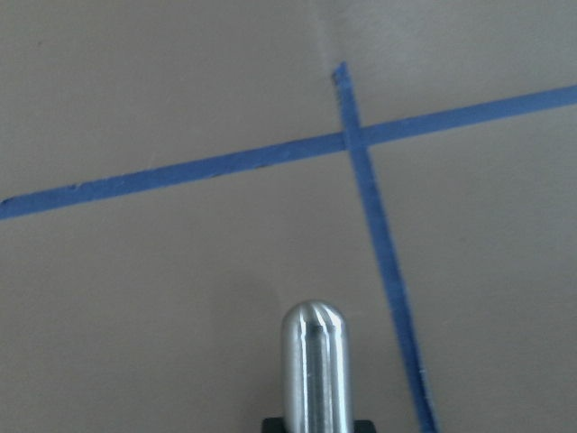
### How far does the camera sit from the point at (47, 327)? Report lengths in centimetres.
18.1 centimeters

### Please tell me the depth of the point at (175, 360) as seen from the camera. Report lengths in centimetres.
18.0 centimeters

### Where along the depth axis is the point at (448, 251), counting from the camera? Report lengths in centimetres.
19.6 centimeters

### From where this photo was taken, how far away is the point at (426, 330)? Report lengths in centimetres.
18.7 centimeters

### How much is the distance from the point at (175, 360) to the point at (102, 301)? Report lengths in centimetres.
4.1 centimeters

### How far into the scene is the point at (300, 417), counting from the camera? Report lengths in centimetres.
13.5 centimeters

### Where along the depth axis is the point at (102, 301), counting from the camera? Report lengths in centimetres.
18.4 centimeters

